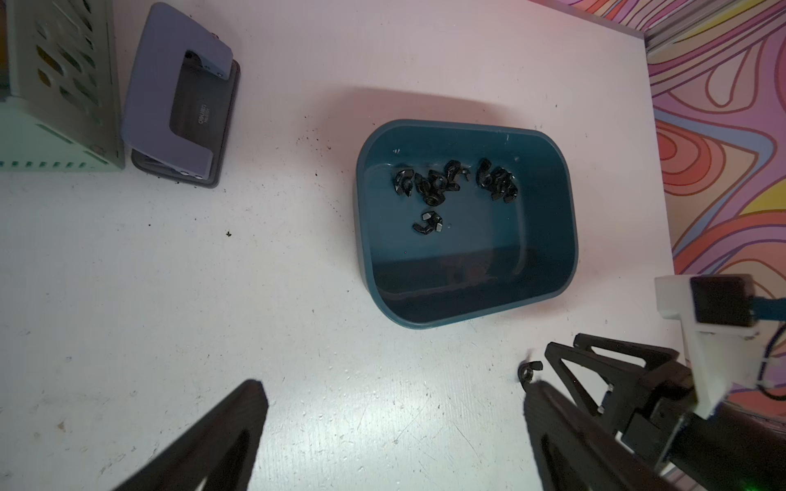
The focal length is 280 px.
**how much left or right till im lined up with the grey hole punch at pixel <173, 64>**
150 mm left

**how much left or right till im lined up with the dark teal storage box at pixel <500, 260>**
133 mm right

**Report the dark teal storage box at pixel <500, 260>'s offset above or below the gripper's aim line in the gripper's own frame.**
85 mm down

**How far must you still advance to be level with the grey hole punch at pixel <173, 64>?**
~155 mm

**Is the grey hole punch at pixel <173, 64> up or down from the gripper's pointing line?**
up

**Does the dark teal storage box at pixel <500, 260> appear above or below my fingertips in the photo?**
above

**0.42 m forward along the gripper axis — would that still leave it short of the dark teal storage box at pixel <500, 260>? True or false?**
false

